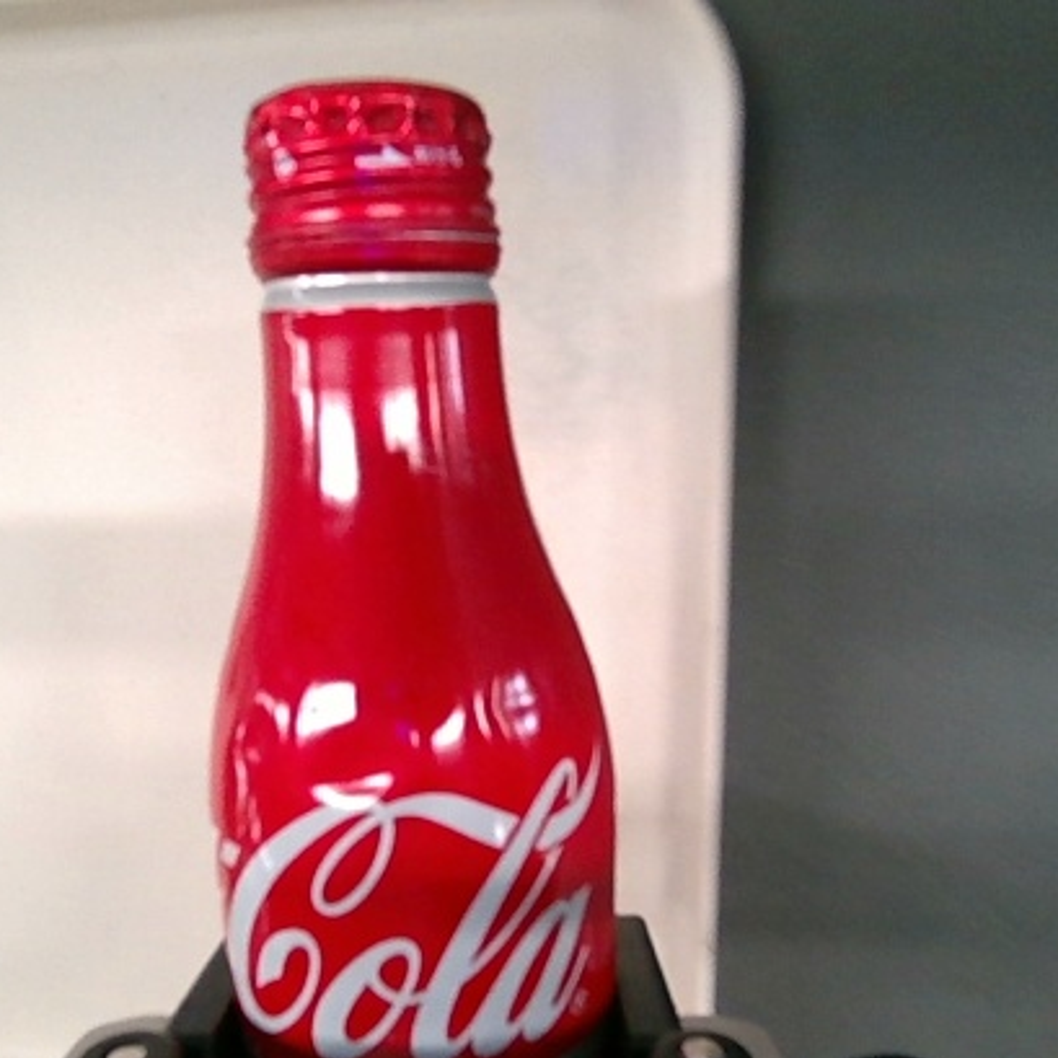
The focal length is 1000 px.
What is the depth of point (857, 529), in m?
0.214
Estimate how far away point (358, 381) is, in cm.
11.0
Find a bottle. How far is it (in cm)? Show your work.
Pixel: (412, 751)
Edges: (227, 665), (589, 659)
Size in the image = √((589 - 227)² + (665 - 659)²) = 362 px
Real size ≈ 4.4 cm
Depth = focal length · real size / size in the image = 1000 · 4.4 / 362 = 12.2 cm
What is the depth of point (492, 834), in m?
0.113
